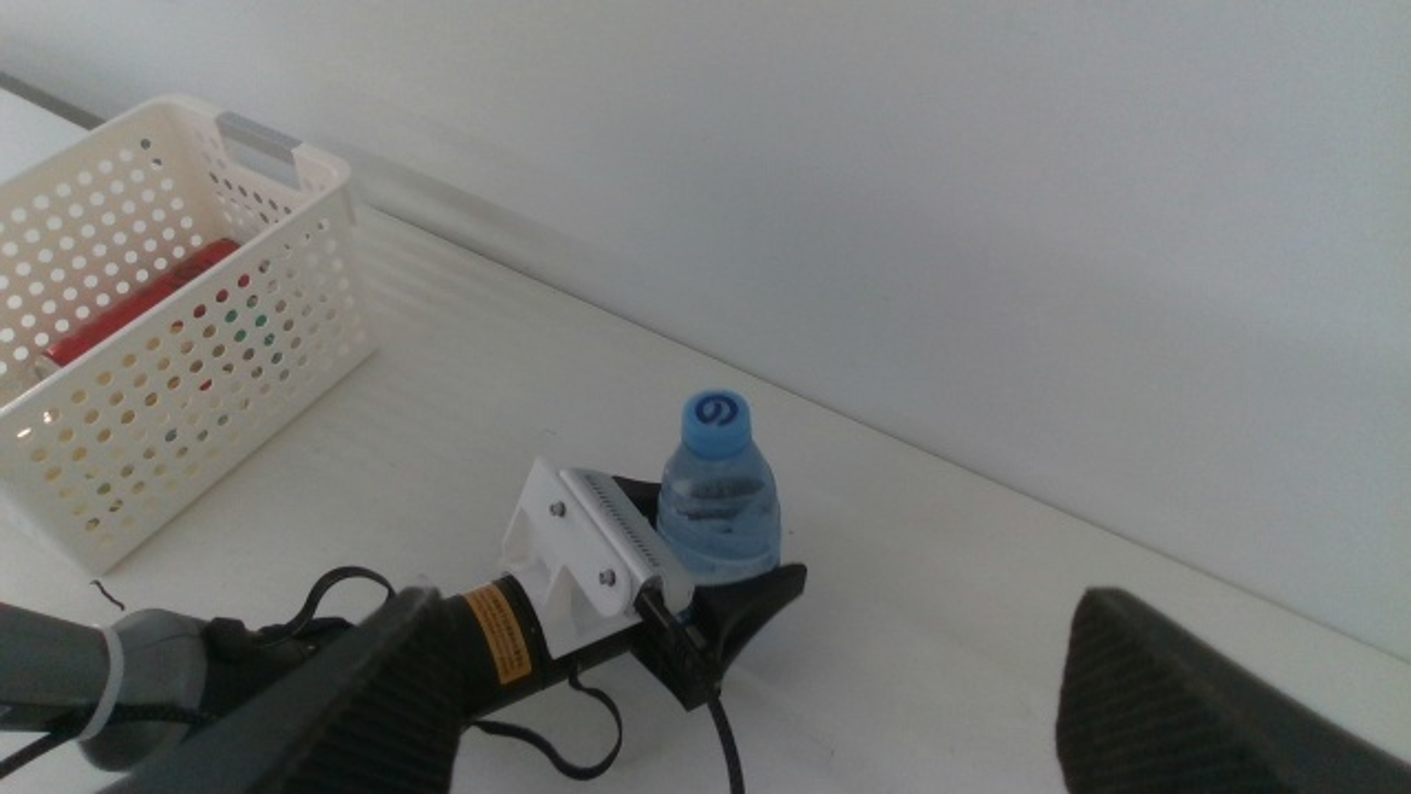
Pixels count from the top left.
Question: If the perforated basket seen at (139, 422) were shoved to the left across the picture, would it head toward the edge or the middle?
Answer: The edge

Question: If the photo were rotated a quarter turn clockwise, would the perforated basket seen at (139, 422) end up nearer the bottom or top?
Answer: Top

